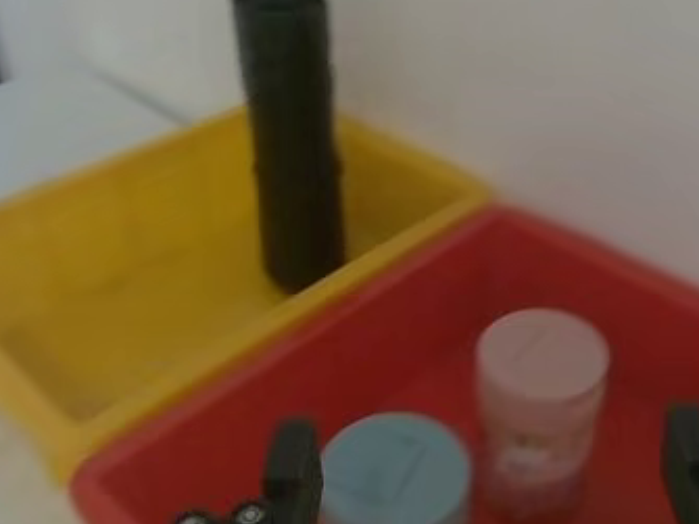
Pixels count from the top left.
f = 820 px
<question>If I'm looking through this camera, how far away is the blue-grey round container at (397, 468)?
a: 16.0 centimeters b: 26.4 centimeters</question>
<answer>b</answer>
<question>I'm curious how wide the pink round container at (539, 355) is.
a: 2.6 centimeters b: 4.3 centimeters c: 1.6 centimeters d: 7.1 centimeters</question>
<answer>b</answer>
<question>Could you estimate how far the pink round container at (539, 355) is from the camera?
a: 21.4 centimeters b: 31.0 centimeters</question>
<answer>b</answer>
